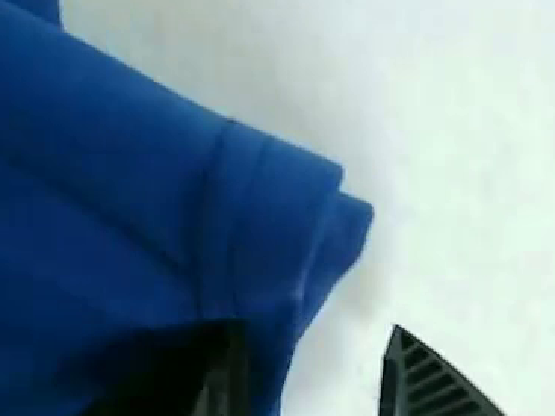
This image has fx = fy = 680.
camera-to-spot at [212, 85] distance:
12.9 centimeters
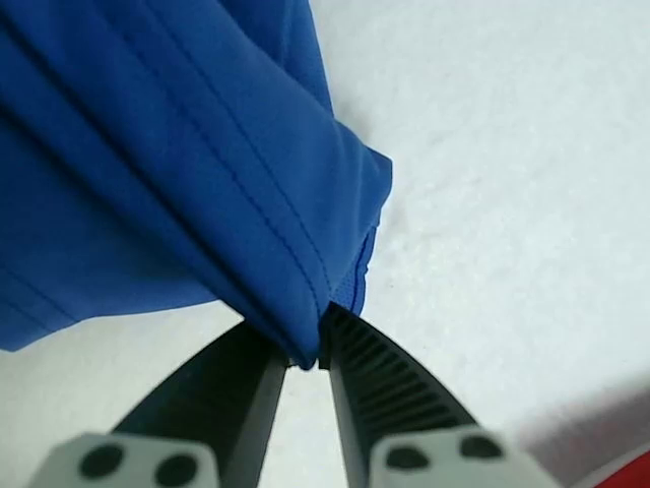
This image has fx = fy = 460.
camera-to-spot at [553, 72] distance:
16.9 centimeters
